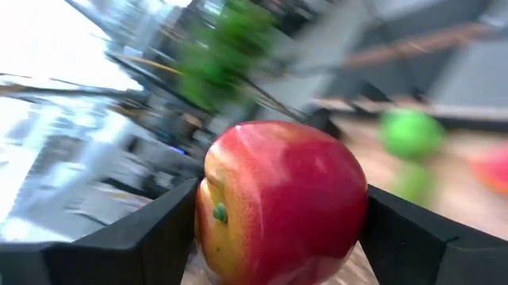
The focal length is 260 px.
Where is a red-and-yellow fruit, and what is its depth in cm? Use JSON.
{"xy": [282, 201], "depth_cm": 7.2}
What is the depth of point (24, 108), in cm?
359.9
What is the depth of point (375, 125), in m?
0.579
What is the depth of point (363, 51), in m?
2.613
